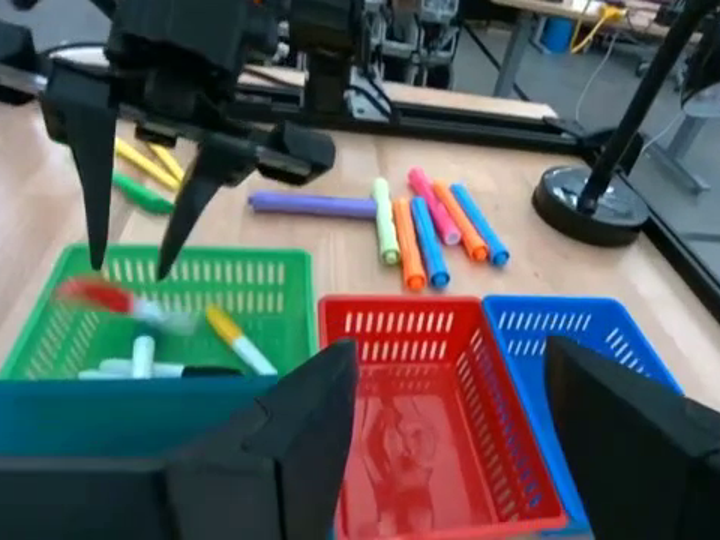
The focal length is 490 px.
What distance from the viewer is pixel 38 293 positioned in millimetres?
360

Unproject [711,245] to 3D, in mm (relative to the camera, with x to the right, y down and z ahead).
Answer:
(1659, -117, 2148)

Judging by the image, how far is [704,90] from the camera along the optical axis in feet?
1.133

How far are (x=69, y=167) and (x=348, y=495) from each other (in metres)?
0.405

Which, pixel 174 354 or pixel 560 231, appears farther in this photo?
pixel 560 231

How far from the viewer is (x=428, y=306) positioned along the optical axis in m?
0.321

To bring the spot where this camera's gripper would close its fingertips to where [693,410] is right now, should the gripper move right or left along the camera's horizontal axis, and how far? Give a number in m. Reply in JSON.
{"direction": "right", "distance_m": 0.028}

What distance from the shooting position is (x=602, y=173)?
0.529 meters

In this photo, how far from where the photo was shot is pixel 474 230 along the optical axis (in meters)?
0.470

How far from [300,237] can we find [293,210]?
3.3 centimetres

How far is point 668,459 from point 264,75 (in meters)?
0.707

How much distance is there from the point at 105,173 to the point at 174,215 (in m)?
0.035

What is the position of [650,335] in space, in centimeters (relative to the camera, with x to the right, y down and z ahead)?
(25.4, 5.7, 40.4)

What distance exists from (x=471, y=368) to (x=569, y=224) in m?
0.256

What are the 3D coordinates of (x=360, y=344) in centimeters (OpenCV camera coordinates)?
(0.1, 5.1, 33.2)

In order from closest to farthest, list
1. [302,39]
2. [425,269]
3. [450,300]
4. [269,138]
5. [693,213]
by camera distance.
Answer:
[269,138] → [450,300] → [425,269] → [302,39] → [693,213]

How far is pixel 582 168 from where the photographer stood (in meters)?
0.570

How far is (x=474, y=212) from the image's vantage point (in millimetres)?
486

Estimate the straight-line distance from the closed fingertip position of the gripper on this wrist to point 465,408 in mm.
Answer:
232

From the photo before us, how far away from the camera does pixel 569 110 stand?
2.895m

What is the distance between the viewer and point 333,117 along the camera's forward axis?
0.599m

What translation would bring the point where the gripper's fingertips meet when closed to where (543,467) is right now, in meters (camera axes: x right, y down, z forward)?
(0.074, 0.081, 0.131)

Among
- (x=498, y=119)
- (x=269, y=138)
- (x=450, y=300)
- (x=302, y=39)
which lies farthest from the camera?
(x=498, y=119)

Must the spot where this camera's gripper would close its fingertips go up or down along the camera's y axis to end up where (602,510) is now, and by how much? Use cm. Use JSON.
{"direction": "down", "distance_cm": 2.1}

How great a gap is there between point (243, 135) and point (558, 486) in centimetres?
24.7

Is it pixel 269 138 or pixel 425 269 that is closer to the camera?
pixel 269 138

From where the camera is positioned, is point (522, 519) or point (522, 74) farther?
point (522, 74)
